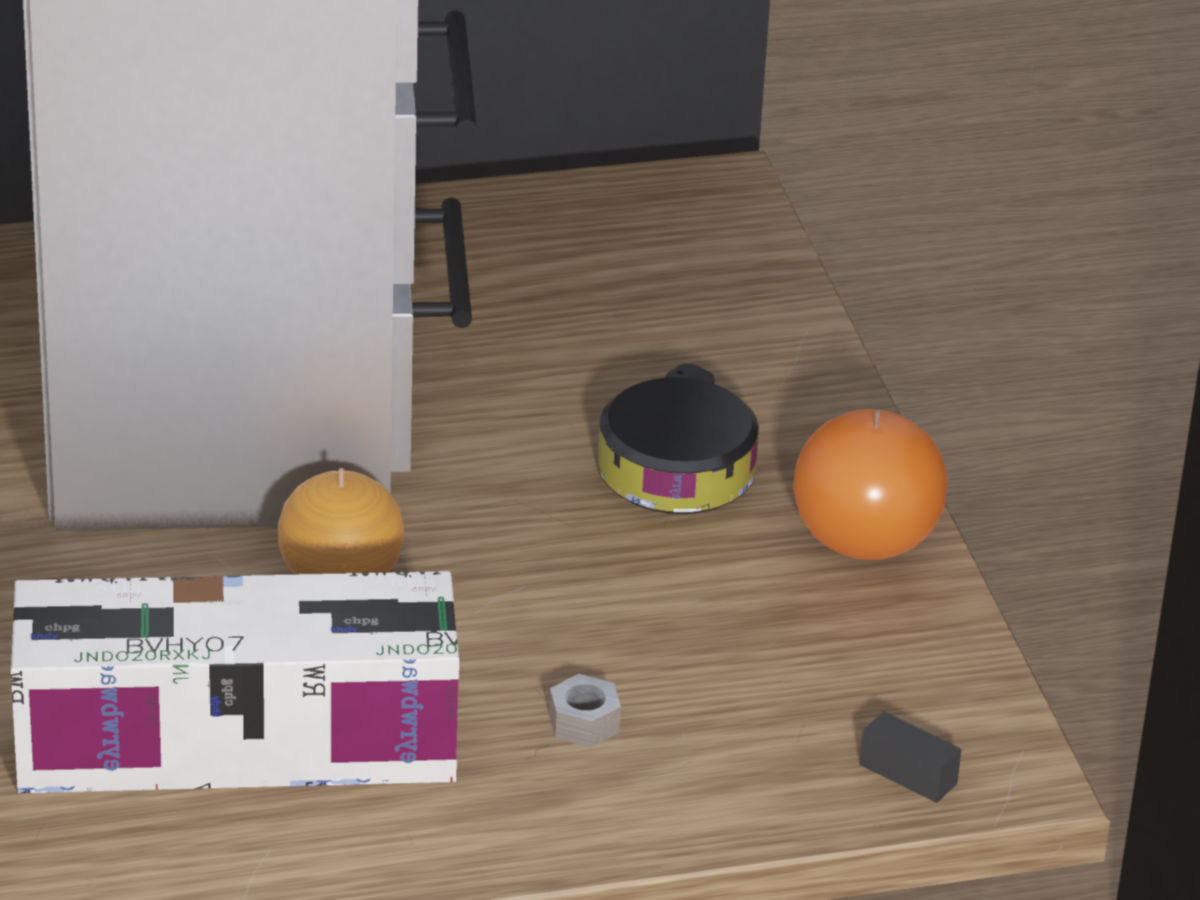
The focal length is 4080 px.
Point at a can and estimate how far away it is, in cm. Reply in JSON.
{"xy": [678, 445], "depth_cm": 215.8}
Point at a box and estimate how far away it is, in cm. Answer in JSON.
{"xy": [234, 681], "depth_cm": 193.6}
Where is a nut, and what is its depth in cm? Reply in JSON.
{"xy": [584, 710], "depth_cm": 203.3}
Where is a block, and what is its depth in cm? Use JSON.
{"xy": [910, 756], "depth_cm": 198.3}
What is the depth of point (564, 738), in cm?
201.3
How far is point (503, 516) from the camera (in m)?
2.16
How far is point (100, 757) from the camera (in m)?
1.96
